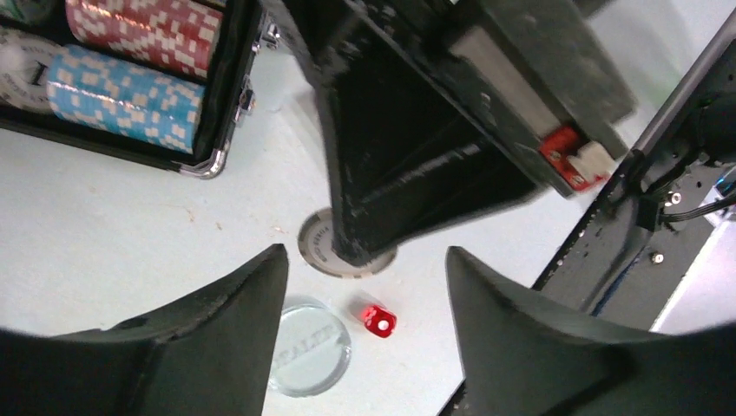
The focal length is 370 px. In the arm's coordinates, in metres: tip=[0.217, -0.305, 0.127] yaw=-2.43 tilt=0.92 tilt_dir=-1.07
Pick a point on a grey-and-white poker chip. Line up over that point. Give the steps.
Grey-and-white poker chip: at (29, 51)
Spot straight below the gripper: (364, 253)
Gap right in the image ≈ -0.158 m
Gap up in the image ≈ 0.100 m
Image right, in the arm's axes = (cos(yaw), sin(yaw)) = (cos(-2.43), sin(-2.43)) = (-0.757, -0.653)
Image up, in the arm's axes = (-sin(yaw), cos(yaw)) = (0.653, -0.757)
Move = gap right × image right + gap up × image up = -0.158 × (-0.757, -0.653) + 0.100 × (0.653, -0.757) = (0.185, 0.027) m
New position = tip + move = (0.217, -0.305) + (0.185, 0.027) = (0.402, -0.278) m
Length of the move = √(0.185² + 0.027²) = 0.187 m
Lined up to begin with (within 0.02 m)? 0.187 ≥ 0.02, so no
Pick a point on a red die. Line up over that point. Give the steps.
Red die: at (379, 320)
Spot straight below the gripper: (364, 253)
Gap right in the image ≈ 0.037 m
Gap up in the image ≈ -0.060 m
Image right, in the arm's axes = (cos(yaw), sin(yaw)) = (cos(-2.43), sin(-2.43)) = (-0.757, -0.653)
Image up, in the arm's axes = (-sin(yaw), cos(yaw)) = (0.653, -0.757)
Move = gap right × image right + gap up × image up = 0.037 × (-0.757, -0.653) + (-0.060) × (0.653, -0.757) = (-0.067, 0.021) m
New position = tip + move = (0.217, -0.305) + (-0.067, 0.021) = (0.150, -0.284) m
Length of the move = √((-0.067)² + 0.021²) = 0.070 m
Lined up to begin with (within 0.02 m)? 0.070 ≥ 0.02, so no
